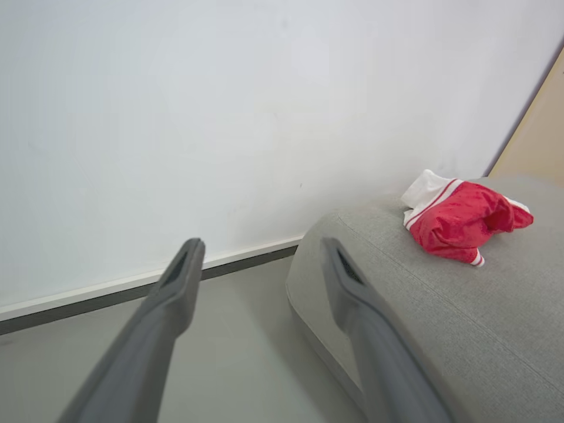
Input: Depth-wise, the spot at (84, 168) or the spot at (58, 27): which comes first?
Output: The spot at (58, 27) is in front.
Input: Say the depth of the spot at (116, 67).
Output: Around 14.6 inches.
Input: distance camera the spot at (563, 63)
Output: Around 43.9 inches.
Input: Let me know the depth of the spot at (506, 137).
Output: 52.4 inches, roughly.
Input: What's the depth to the spot at (444, 194)?
Output: Looks like 17.7 inches.
Input: Estimate the distance that separates the spot at (444, 194) and the spot at (84, 168).
Output: Just about 21.7 inches.
Input: What's the camera depth reading for the spot at (549, 111)?
Output: Estimated at 46.0 inches.
